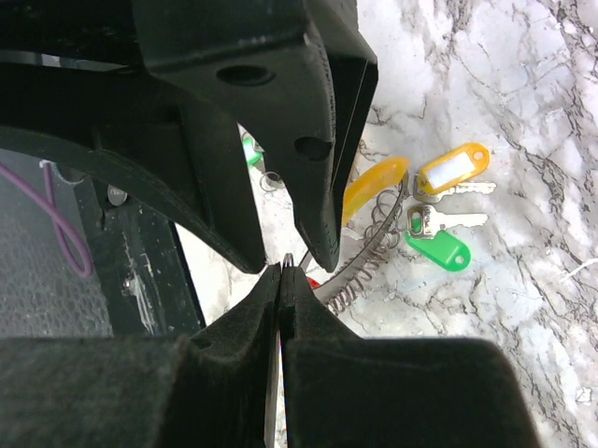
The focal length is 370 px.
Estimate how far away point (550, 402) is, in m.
0.233
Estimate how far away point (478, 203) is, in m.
0.248
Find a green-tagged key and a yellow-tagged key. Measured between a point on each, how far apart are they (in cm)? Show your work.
Green-tagged key: at (445, 249), depth ≈ 25.2 cm
Yellow-tagged key: at (460, 165), depth ≈ 23.6 cm
Gap in the image plane ≈ 5.5 cm
Depth gap = 25.2 - 23.6 = 1.6 cm
Straight-line distance = √(gap in the image plane² + depth gap²) = √(5.5² + 1.6²) = 5.7 cm
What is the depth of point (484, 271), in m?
0.248
